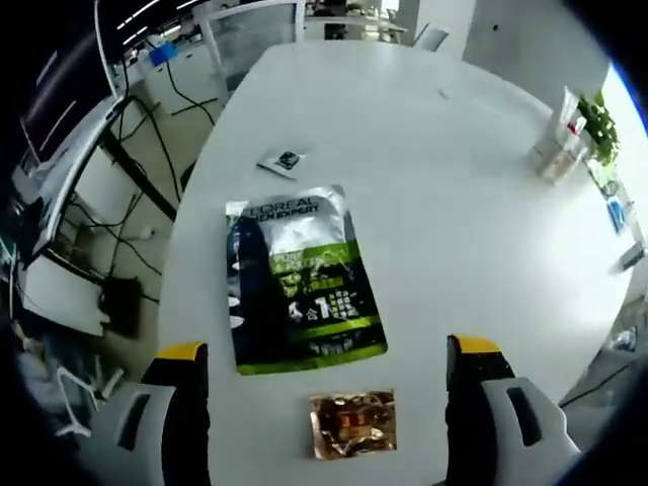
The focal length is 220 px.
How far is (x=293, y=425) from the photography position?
116 mm

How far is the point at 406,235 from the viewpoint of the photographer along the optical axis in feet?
0.600

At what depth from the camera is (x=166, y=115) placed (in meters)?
1.812

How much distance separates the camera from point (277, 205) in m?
0.199

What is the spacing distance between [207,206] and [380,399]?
0.799 ft

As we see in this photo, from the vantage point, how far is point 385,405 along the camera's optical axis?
0.122 meters

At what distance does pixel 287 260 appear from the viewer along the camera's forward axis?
173 mm

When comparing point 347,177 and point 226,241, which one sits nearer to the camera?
point 226,241

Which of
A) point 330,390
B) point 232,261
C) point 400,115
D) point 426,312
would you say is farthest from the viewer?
point 400,115

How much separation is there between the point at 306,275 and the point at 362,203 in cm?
8.7

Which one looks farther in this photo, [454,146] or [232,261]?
[454,146]

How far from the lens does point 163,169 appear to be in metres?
1.311

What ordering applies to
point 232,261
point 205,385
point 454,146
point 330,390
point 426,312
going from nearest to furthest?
1. point 205,385
2. point 330,390
3. point 426,312
4. point 232,261
5. point 454,146

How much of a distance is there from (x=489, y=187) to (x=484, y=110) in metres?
0.291

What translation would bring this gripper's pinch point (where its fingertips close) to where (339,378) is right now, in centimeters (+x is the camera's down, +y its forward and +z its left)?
(4.8, 1.0, -1.1)

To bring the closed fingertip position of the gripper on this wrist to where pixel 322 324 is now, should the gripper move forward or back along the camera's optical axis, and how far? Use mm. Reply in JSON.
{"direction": "forward", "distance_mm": 26}

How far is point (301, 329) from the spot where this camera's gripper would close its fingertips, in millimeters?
33

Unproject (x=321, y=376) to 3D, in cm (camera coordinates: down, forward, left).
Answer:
(9.7, 13.5, 0.5)

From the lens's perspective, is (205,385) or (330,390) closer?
(205,385)

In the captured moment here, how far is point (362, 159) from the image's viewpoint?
0.740 feet

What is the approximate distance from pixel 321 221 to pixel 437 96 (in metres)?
0.384

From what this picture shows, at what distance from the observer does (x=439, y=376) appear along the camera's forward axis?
0.128 m

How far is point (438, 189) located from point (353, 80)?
30.4 centimetres

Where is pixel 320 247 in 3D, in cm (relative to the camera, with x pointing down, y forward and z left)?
(0.4, 17.8, 0.6)

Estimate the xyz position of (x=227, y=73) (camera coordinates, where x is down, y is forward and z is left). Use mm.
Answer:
(-796, 691, 473)

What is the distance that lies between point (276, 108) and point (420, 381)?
0.386 m

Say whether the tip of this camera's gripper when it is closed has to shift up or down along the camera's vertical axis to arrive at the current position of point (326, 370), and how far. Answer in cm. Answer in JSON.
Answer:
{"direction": "down", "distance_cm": 4.2}
